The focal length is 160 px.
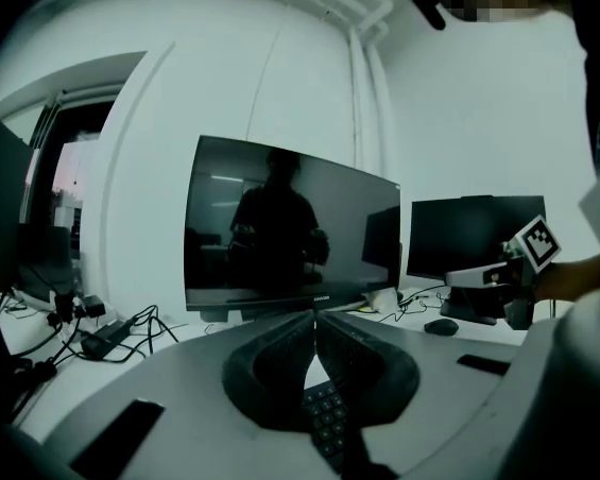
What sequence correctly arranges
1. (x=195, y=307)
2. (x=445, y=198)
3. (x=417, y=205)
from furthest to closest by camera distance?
1. (x=445, y=198)
2. (x=417, y=205)
3. (x=195, y=307)

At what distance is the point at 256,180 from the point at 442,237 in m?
0.675

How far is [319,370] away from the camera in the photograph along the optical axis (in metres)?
0.272

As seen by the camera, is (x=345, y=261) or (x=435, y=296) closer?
(x=345, y=261)

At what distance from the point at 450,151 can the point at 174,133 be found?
1.259 metres

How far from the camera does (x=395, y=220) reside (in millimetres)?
488

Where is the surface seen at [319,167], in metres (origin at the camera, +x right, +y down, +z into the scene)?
(0.046, -0.182, 0.377)

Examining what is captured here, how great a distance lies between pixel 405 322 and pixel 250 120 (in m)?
0.907

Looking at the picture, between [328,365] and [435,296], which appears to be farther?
[435,296]

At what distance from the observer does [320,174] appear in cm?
37.9

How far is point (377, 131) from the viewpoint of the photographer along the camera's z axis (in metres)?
0.792

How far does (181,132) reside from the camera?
1.387 feet

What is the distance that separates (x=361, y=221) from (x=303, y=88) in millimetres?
725

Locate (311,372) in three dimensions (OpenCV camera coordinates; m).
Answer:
(0.019, 0.263, 0.267)

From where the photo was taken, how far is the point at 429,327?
354 millimetres

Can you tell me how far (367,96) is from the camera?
0.675 meters

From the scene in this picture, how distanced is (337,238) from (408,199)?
2.407 feet

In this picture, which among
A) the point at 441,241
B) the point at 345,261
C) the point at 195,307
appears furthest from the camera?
the point at 441,241

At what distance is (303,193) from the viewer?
36.5cm

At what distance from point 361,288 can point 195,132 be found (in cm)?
75.0

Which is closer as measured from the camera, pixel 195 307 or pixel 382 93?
pixel 195 307

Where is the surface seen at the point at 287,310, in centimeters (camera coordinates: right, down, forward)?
(-4.0, 21.2, 46.2)

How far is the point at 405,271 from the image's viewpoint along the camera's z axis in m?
0.812
